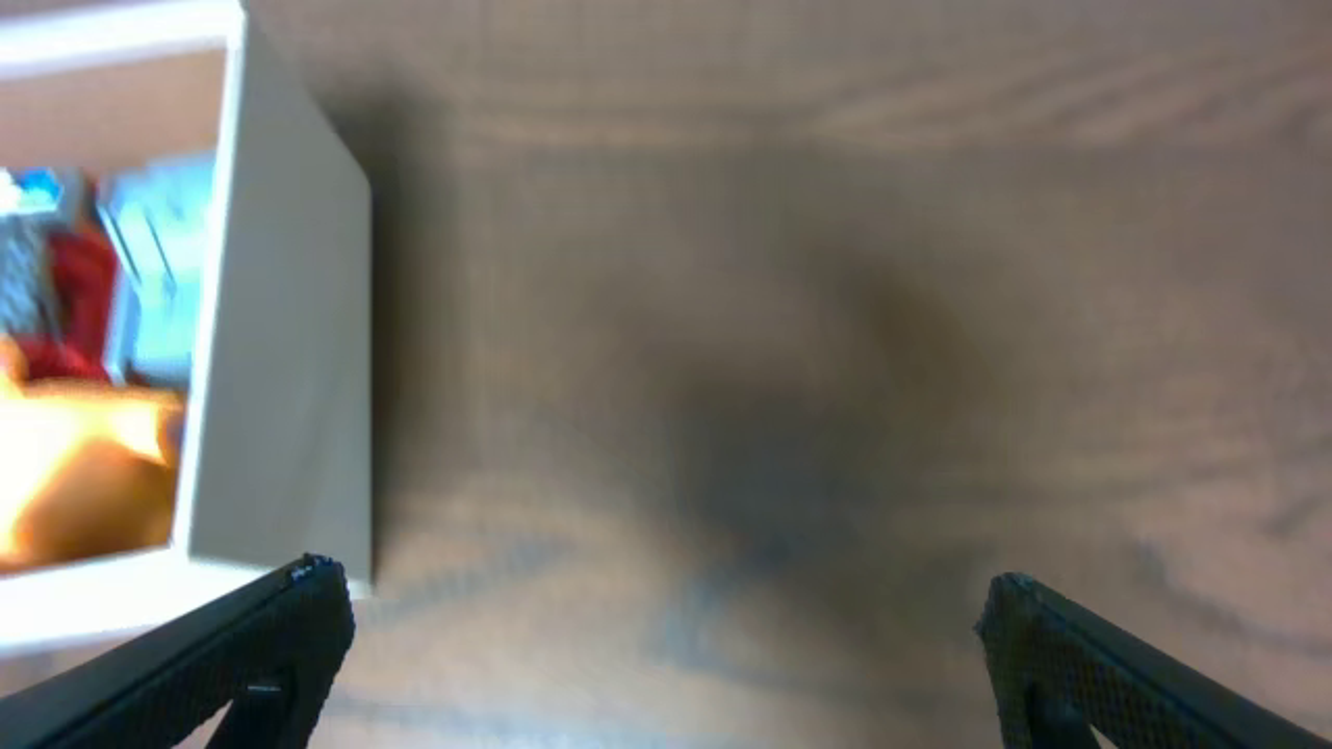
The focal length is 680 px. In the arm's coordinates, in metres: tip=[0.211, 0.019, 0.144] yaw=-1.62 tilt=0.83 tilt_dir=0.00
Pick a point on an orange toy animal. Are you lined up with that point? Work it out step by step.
Orange toy animal: at (90, 435)
Spot straight below the gripper: (686, 642)
Error right in the image: about -0.176 m
Error up in the image: about 0.054 m
Image right, in the arm's axes = (cos(yaw), sin(yaw)) = (cos(-1.62), sin(-1.62)) = (-0.049, -0.999)
Image up, in the arm's axes = (-sin(yaw), cos(yaw)) = (0.999, -0.049)
Move = error right * image right + error up * image up = -0.176 * (-0.049, -0.999) + 0.054 * (0.999, -0.049) = (0.063, 0.173) m
Goal = tip + move = (0.211, 0.019) + (0.063, 0.173) = (0.274, 0.192) m
Distance to move = sqrt(0.063^2 + 0.173^2) = 0.184 m
Lined up (within 0.02 m)? 0.184 >= 0.02, so no
